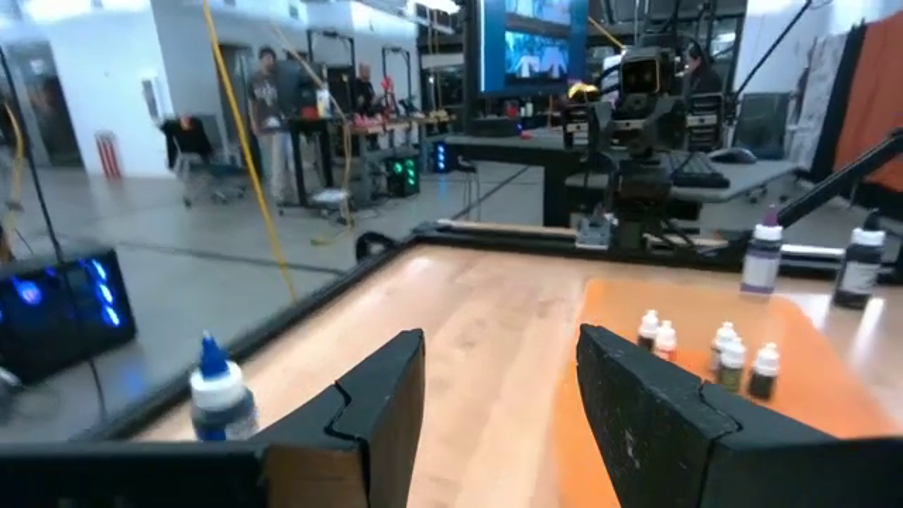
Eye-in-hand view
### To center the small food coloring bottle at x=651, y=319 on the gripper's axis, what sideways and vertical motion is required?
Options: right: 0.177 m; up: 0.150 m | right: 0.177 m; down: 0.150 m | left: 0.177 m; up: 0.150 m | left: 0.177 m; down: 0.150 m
right: 0.177 m; down: 0.150 m

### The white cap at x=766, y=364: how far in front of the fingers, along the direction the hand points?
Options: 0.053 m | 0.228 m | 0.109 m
0.228 m

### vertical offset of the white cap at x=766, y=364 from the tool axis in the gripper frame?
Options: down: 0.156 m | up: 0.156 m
down: 0.156 m

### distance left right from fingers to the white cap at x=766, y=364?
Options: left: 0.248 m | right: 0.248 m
right: 0.248 m

